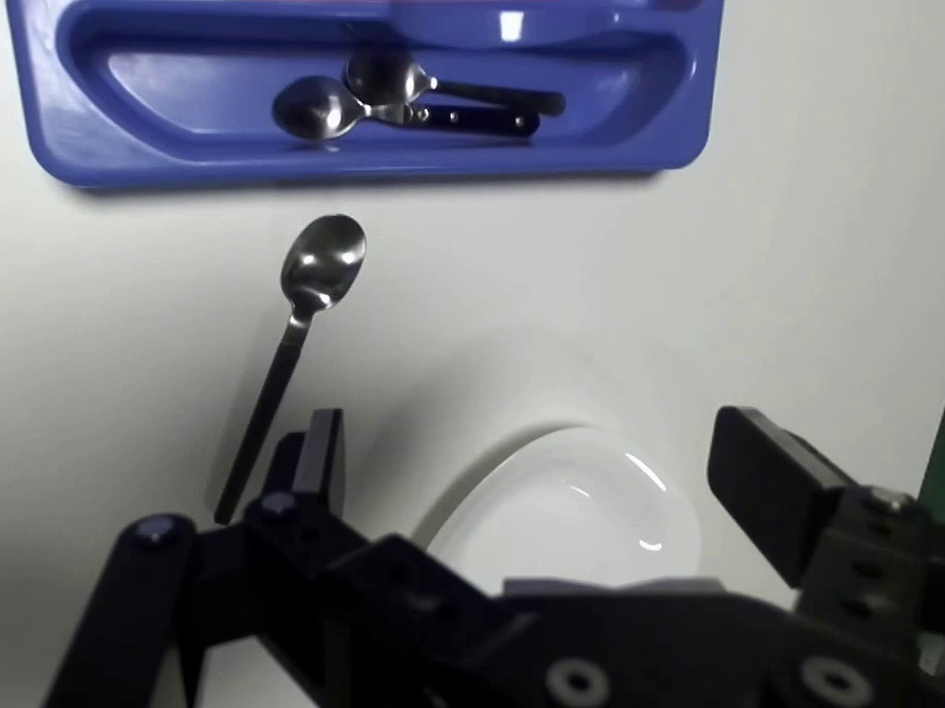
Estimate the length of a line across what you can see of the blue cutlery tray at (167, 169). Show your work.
Actual size ≈ 34.5 cm
Edge pixels: (22, 96), (712, 96)
Apparent size = 712 − 22 = 690 px
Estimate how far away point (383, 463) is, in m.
0.426
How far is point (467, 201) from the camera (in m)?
0.398
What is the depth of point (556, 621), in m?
0.080
